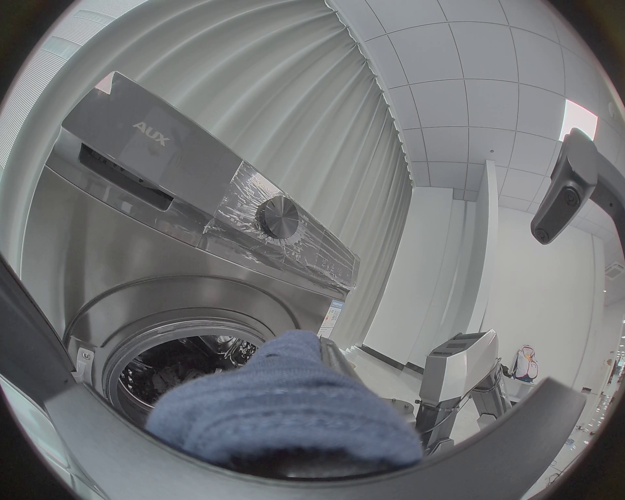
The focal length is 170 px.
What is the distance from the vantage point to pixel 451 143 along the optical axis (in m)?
1.548

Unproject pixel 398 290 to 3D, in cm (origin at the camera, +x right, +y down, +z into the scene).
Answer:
(131.6, 63.7, 234.6)

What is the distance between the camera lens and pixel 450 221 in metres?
2.269

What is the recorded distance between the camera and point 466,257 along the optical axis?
81.19 inches

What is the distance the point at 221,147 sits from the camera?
0.543 feet

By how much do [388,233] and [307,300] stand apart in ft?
6.788

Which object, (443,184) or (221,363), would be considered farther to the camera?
(443,184)

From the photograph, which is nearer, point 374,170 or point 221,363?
point 221,363

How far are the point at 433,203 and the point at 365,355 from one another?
8.847 ft

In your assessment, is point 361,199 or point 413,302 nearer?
point 361,199

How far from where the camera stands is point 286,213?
232 millimetres

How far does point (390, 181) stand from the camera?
1.867 m

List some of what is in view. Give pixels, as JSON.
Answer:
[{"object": "ceiling", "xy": [494, 98]}]

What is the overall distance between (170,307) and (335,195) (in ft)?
3.720

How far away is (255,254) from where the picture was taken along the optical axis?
220 millimetres

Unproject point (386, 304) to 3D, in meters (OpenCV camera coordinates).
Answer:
(1.134, 0.844, 2.360)

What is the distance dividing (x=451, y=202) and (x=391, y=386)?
288.4cm

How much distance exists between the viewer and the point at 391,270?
2.503 metres
